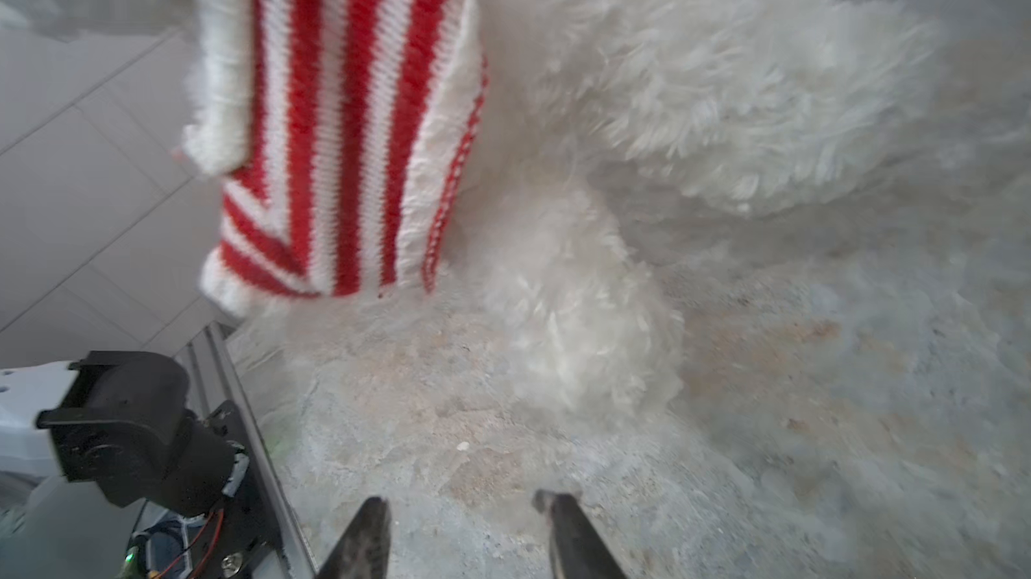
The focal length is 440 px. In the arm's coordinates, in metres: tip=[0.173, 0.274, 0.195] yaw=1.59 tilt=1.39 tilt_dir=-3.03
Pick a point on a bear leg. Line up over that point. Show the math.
Bear leg: pixel (730, 111)
Where the gripper would land: below the image
Error right in the image ~ 0.096 m
Error up in the image ~ 0.081 m
Image right, in the arm's axes = (cos(yaw), sin(yaw)) = (cos(1.59), sin(1.59)) = (-0.019, 1.000)
Image up, in the arm's axes = (-sin(yaw), cos(yaw)) = (-1.000, -0.019)
Move = error right * image right + error up * image up = 0.096 * (-0.019, 1.000) + 0.081 * (-1.000, -0.019) = (-0.083, 0.094) m
Goal = tip + move = (0.173, 0.274) + (-0.083, 0.094) = (0.090, 0.368) m
Length of the move = sqrt((-0.083)**2 + 0.094**2) = 0.125 m
Lined up before the move (within 0.02 m)? 0.125 >= 0.02, so no
